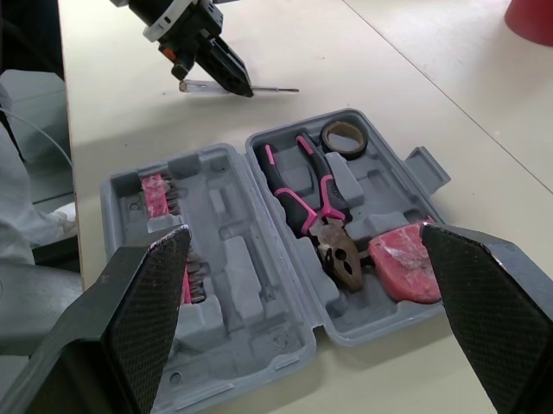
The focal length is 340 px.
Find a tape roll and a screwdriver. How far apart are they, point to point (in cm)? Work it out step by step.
Tape roll: at (337, 129), depth: about 32.7 cm
Screwdriver: at (188, 86), depth: about 37.4 cm
Gap in the image plane: about 16.8 cm
Depth gap = 37.4 - 32.7 = 4.7 cm
Distance = sqrt(gap in the image plane^2 + depth gap^2) = sqrt(16.8^2 + 4.7^2) = 17.4 cm
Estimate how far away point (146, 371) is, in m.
0.068
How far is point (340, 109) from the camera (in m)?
0.324
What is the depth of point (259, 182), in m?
0.286
